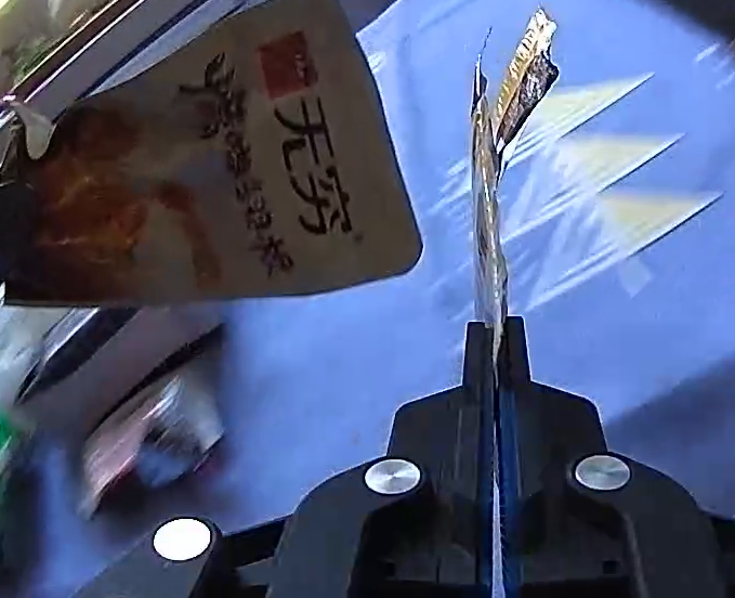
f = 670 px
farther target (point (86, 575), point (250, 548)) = point (86, 575)
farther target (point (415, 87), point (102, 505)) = point (415, 87)
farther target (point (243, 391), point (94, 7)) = point (94, 7)
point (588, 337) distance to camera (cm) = 20
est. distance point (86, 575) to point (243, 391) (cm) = 12
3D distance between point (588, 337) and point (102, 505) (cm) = 24
